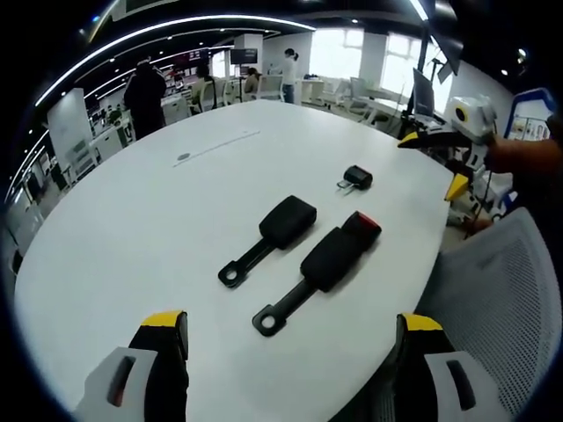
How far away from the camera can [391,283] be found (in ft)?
0.710

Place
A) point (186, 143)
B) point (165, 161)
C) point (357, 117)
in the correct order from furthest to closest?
point (357, 117) > point (186, 143) > point (165, 161)

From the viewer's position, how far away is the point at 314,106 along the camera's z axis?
3.300 meters

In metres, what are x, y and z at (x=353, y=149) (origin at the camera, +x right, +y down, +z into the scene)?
(0.174, -0.208, 0.470)

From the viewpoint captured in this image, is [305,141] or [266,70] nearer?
[305,141]

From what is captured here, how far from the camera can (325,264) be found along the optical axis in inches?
8.16

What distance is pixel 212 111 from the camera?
771mm

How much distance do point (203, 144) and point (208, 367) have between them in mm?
541

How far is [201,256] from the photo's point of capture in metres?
0.236

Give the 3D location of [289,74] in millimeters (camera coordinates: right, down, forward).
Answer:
(-16, -3004, 2842)

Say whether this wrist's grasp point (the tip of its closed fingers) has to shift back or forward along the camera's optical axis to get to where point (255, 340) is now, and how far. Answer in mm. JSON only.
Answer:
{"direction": "forward", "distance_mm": 54}

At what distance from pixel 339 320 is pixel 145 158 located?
0.673m

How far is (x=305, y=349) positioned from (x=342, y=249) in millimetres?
124

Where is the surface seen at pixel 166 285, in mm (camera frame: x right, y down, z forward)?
(-166, 81, 201)

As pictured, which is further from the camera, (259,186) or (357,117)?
(357,117)

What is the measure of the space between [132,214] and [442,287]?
1.867 feet

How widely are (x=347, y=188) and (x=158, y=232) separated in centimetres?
35.3

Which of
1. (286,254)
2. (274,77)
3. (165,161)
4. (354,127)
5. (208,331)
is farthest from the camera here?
(274,77)

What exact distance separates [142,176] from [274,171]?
37.0cm

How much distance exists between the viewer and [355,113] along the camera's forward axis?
234.9 cm

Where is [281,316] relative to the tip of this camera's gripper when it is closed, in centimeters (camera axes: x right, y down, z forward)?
(-1.4, 4.1, 7.0)

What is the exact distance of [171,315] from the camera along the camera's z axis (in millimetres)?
82

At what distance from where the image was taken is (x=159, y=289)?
19.5 centimetres

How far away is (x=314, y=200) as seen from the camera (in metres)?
0.319

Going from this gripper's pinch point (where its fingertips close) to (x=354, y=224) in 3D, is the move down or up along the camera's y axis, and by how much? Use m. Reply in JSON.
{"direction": "up", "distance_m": 0.058}

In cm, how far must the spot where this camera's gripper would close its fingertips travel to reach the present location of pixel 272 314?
8.4
